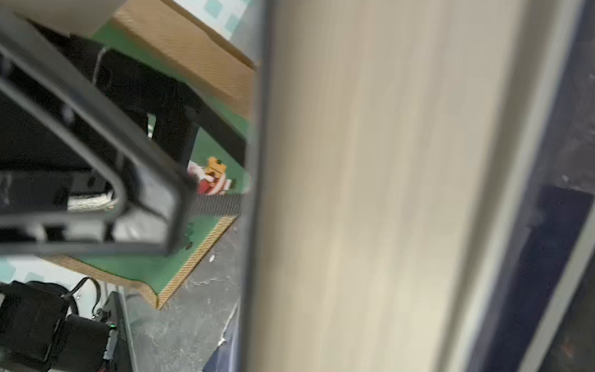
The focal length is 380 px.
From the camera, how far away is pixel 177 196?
75mm

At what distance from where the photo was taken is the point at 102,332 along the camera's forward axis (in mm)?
455

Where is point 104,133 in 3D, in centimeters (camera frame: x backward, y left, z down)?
(-7.4, 3.9, -1.0)

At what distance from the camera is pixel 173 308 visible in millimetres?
405

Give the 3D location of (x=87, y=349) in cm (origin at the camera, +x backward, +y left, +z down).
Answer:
(-43.4, 25.6, 18.5)

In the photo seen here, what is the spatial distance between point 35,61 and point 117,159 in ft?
0.075

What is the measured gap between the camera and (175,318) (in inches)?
15.45

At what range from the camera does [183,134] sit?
186 millimetres

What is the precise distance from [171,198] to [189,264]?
1.178 feet

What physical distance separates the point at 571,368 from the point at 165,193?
0.534ft

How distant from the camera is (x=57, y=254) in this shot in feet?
0.251

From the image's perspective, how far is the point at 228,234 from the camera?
1.263 feet

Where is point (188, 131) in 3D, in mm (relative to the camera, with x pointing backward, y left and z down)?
(-187, 55, -25)

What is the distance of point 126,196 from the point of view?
0.076m

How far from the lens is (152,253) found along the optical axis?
0.254ft
